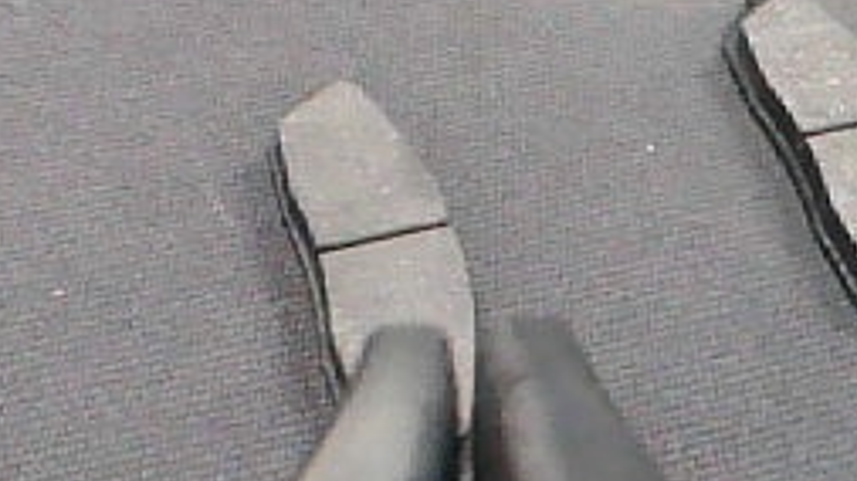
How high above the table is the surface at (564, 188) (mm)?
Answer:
The surface at (564, 188) is 0 millimeters above the table.
